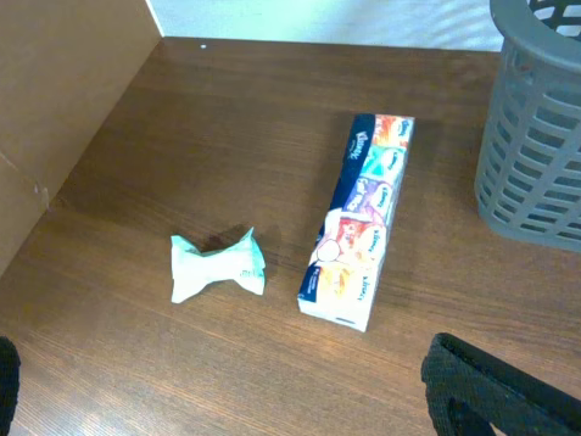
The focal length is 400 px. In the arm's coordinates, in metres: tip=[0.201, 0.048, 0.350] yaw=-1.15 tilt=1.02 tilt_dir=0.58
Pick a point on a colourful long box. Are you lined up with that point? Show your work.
Colourful long box: pixel (336, 294)
Where the gripper would land if lowered vertically: (322, 432)
Offset right in the image ~ 0.031 m
Offset up in the image ~ 0.123 m
Image right, in the arm's axes = (cos(yaw), sin(yaw)) = (cos(-1.15), sin(-1.15)) = (0.408, -0.913)
Image up, in the arm's axes = (-sin(yaw), cos(yaw)) = (0.913, 0.408)
Move = offset right * image right + offset up * image up = 0.031 * (0.408, -0.913) + 0.123 * (0.913, 0.408) = (0.125, 0.022) m
Goal = tip + move = (0.201, 0.048) + (0.125, 0.022) = (0.326, 0.070) m
Distance to move = sqrt(0.125**2 + 0.022**2) = 0.127 m
Lined up (within 0.02 m)? 0.127 >= 0.02, so no
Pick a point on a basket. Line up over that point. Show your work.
Basket: pixel (547, 186)
Where the gripper would land if lowered vertically: (322, 432)
Offset right in the image ~ 0.212 m
Offset up in the image ~ 0.172 m
Image right, in the arm's axes = (cos(yaw), sin(yaw)) = (cos(-1.15), sin(-1.15)) = (0.408, -0.913)
Image up, in the arm's axes = (-sin(yaw), cos(yaw)) = (0.913, 0.408)
Move = offset right * image right + offset up * image up = 0.212 * (0.408, -0.913) + 0.172 * (0.913, 0.408) = (0.244, -0.123) m
Goal = tip + move = (0.201, 0.048) + (0.244, -0.123) = (0.445, -0.075) m
Distance to move = sqrt(0.244**2 + (-0.123)**2) = 0.273 m
Already lined up (within 0.02 m)? 0.273 >= 0.02, so no
